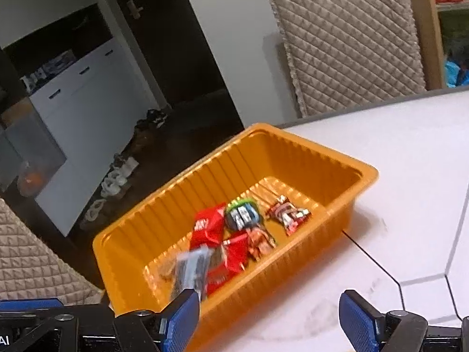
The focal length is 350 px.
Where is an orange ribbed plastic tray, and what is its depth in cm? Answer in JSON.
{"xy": [266, 163], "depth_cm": 47.6}
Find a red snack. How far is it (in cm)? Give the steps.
Location: (211, 220)
Opposite edges: (194, 225), (224, 227)
Apparent size = √((224 - 194)² + (227 - 225)²) = 30 px
True size ≈ 3.5 cm
Distance from the camera = focal length × true size / apparent size = 350 × 3.5 / 30 = 40.8 cm
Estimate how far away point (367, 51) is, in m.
1.01
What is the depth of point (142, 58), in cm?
282.3
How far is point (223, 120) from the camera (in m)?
2.54
